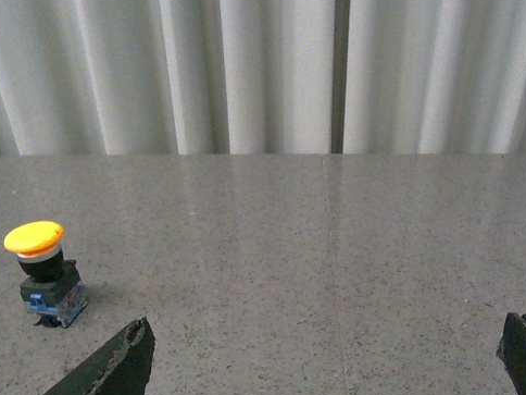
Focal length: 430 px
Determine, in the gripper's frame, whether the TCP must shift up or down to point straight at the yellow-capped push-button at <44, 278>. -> down
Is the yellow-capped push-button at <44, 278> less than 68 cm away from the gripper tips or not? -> yes
